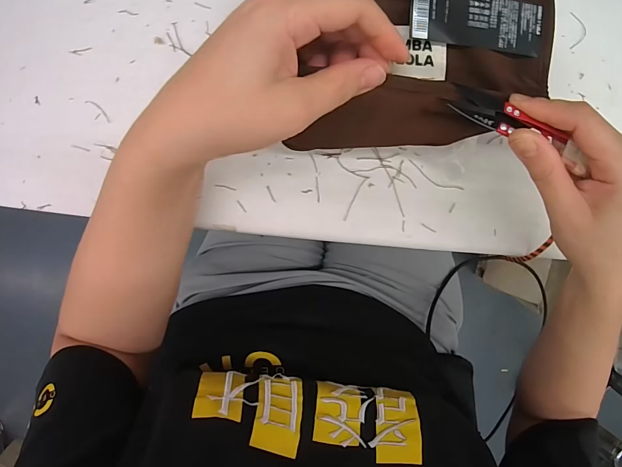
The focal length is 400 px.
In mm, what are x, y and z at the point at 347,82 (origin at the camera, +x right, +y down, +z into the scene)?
(17, -76, 192)

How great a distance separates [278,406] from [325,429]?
35 mm

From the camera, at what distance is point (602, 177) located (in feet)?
0.57

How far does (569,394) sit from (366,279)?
0.857 feet

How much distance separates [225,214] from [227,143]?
12.7cm

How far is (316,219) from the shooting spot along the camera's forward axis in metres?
0.30

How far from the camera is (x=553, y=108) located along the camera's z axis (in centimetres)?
18.3

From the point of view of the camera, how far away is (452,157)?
0.27 metres

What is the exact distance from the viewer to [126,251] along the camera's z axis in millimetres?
220

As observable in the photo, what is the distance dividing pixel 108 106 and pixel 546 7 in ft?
1.05

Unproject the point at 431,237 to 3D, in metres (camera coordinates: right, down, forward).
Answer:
(0.093, 0.003, 0.302)

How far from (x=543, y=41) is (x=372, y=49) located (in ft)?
0.36

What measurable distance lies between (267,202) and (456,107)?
0.499 ft

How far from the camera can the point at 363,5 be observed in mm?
167

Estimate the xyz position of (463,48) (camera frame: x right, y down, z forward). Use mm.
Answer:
(92, -114, 216)

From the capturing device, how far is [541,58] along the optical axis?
0.20 meters

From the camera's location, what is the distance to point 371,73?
0.651ft

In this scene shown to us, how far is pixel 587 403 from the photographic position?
0.905 ft
